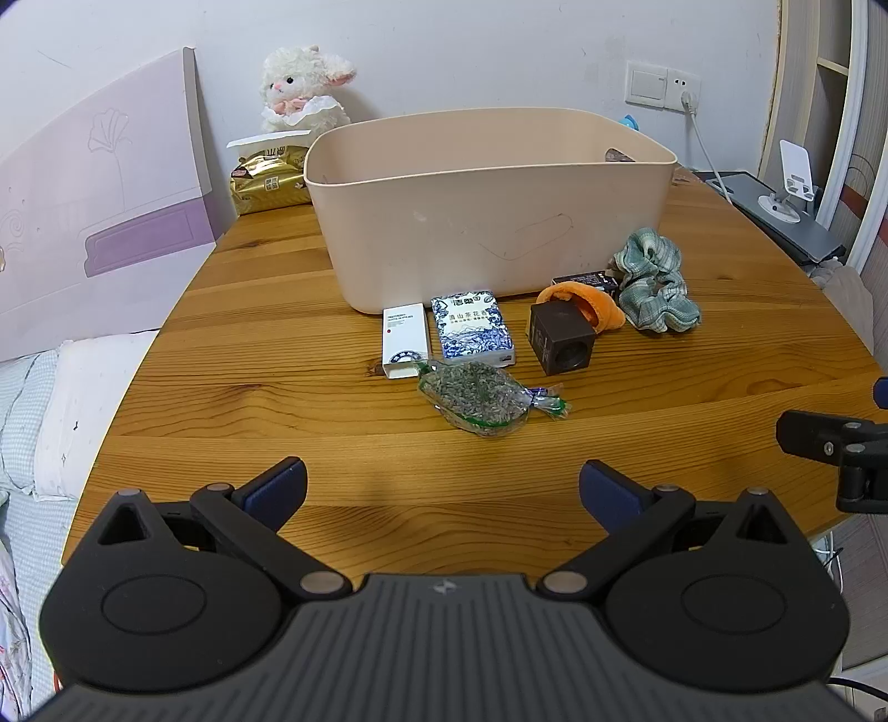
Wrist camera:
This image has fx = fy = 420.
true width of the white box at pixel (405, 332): 3.2 cm.
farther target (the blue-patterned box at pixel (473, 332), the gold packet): The gold packet.
